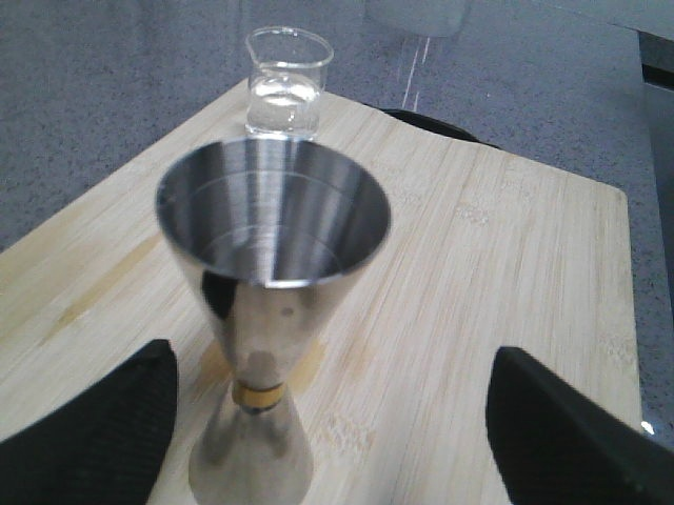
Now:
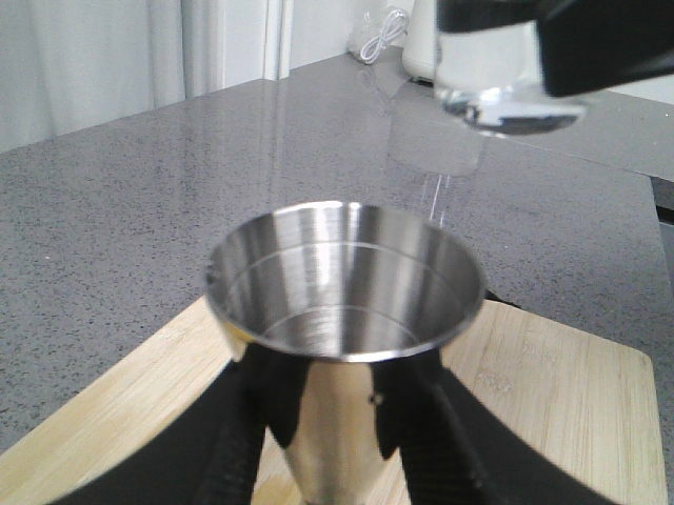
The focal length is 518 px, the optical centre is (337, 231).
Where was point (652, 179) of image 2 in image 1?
[640, 34]
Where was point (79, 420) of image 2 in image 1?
[48, 245]
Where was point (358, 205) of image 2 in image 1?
moved
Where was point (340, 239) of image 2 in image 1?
moved
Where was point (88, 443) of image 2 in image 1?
[60, 265]
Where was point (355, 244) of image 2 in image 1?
moved
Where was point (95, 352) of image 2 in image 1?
[58, 189]
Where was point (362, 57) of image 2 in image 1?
out of view
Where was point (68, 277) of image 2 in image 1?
[21, 115]
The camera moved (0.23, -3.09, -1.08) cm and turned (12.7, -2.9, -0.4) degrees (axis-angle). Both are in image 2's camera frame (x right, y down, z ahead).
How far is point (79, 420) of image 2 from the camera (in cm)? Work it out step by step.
Match in image 1: (48, 245)
Lens distortion: small
With the camera's turn undone = (48, 245) rotated by (-12.7, 2.9, 0.4) degrees = (73, 359)
Parallax in y = 359 − 420 = -61 px
Pixels from centre = 359 − 231 = 128 px
Depth = (focal length × move down − pixels from centre × move ahead) ÷ parallax = (518 × (-3.09) − 128 × (-1.08)) ÷ (-61) = (-1600.62 − (-138.24)) ÷ (-61) = -1462.38 ÷ (-61) = 24.0 cm
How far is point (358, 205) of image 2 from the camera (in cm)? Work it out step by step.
Match in image 1: it moved, so can't triangulate
Estimated depth ≈ 10.5 cm
